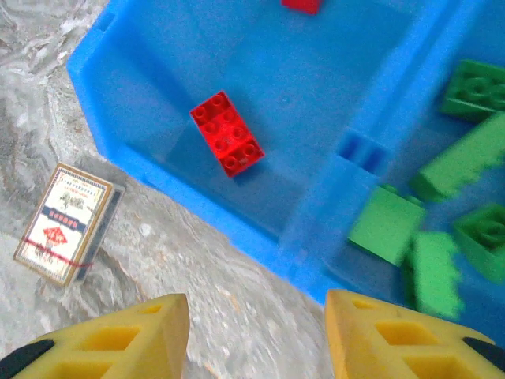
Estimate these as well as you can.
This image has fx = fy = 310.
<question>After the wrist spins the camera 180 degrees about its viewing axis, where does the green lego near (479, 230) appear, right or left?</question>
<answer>left</answer>
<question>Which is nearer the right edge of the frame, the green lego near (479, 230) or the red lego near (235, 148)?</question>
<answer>the green lego</answer>
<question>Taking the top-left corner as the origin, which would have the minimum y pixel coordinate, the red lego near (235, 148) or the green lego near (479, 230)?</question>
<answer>the red lego</answer>
